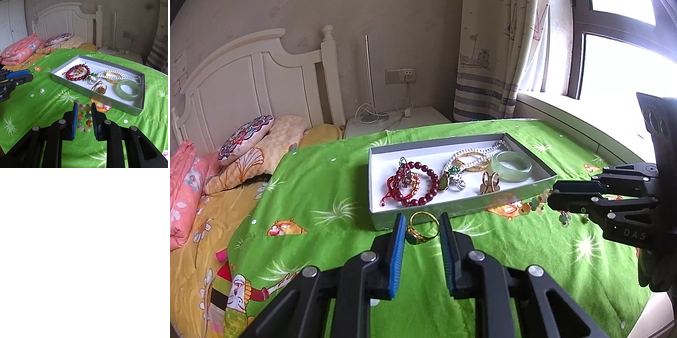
**Question:** Find which of pixel (134, 35) and pixel (65, 29) lies farther from the camera.
**Answer:** pixel (65, 29)

**Question:** Estimate depth: pixel (43, 88). (in m) Digits only.
**Answer:** 0.268

**Question:** How far is pixel (101, 88) from where the picture was taken in m? Digits only.
**Answer:** 0.241

